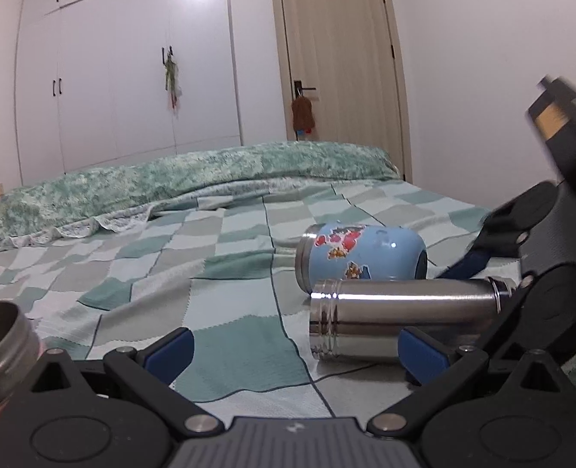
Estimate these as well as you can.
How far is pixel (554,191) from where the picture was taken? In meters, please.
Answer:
0.154 m.
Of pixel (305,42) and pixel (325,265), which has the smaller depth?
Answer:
Pixel (325,265).
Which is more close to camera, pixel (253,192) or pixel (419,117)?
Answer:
Pixel (253,192).
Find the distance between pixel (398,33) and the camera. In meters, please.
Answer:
2.042 m.
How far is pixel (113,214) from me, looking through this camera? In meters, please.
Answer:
0.836 m.
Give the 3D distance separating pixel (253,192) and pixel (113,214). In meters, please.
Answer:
0.420 m.
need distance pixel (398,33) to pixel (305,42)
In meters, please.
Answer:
0.770 m.
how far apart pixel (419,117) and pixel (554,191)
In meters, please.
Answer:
2.275 m.
